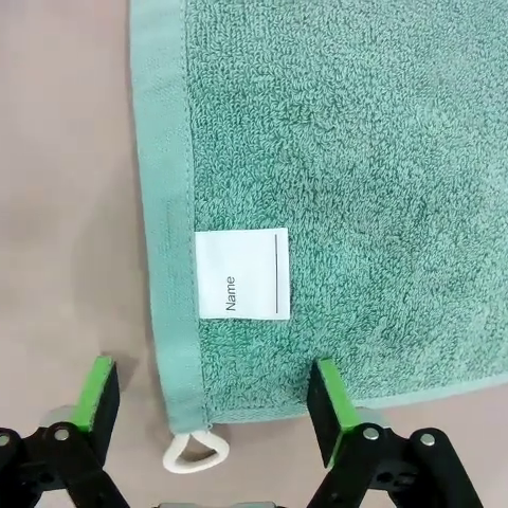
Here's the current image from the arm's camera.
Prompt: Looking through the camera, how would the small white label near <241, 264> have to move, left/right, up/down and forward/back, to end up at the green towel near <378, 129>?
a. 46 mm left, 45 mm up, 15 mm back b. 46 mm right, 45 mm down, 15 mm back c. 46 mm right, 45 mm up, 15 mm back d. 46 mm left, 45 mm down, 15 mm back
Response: c.

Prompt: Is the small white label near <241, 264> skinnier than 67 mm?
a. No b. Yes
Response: b.

